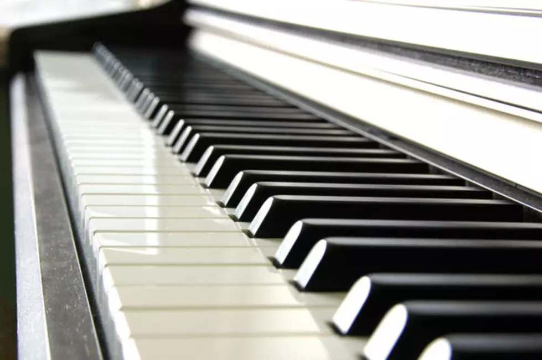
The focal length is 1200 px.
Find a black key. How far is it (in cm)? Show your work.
Location: (374, 208)
Edge pixels: (254, 217), (520, 206)
Size in the image = √((520 − 254)² + (217 − 206)²) = 266 px
True size ≈ 8.8 cm
Distance = focal length × true size ÷ size in the image = 1200 × 8.8 ÷ 266 = 39.7 cm
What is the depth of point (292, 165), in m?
0.471
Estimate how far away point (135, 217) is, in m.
0.409
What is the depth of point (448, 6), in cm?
45.2
